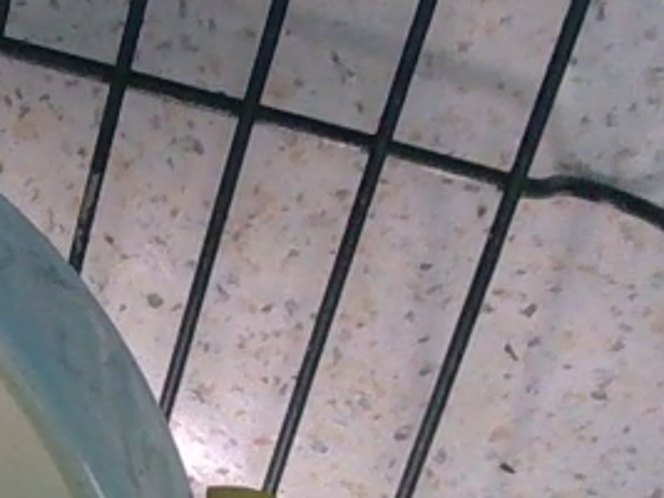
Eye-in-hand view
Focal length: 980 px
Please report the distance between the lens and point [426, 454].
22.8 centimetres
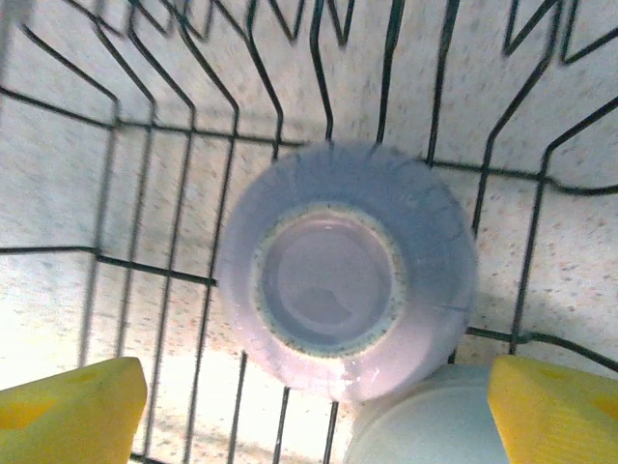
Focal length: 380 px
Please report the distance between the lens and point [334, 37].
21.5 centimetres
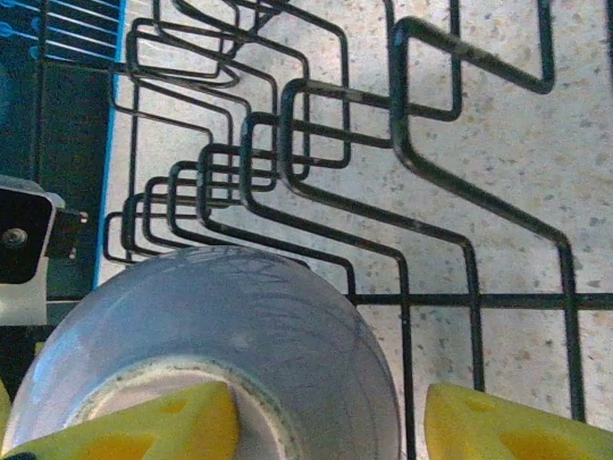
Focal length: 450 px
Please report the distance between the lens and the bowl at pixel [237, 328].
10.0 centimetres
